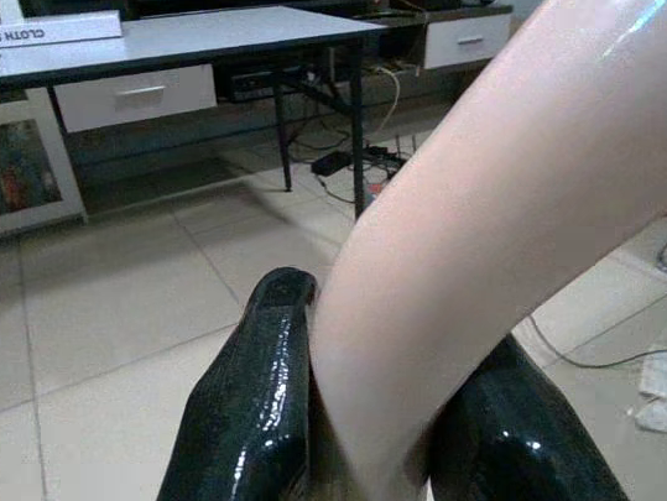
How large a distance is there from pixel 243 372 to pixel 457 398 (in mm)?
26

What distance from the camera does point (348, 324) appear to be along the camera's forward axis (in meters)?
0.064

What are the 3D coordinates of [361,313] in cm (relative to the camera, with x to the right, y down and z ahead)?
(0.3, 0.8, 6.3)

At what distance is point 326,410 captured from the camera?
0.215 feet

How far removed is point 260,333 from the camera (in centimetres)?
6.2

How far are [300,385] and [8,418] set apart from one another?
3.767 ft

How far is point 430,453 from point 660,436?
106.2cm

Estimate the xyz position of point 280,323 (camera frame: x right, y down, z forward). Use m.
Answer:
(-0.007, 0.009, 0.065)

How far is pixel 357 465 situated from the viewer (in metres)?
0.067

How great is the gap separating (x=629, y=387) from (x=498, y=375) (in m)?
1.116

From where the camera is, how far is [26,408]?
0.984 m

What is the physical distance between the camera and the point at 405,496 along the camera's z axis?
0.071 meters

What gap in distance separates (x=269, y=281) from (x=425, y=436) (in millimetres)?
30

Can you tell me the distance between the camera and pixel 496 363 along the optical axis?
0.064 m

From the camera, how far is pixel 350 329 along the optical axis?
0.063 m

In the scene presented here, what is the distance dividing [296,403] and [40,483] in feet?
3.363

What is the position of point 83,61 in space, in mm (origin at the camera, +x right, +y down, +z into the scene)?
(-457, -346, 896)

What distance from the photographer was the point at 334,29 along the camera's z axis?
3.543ft
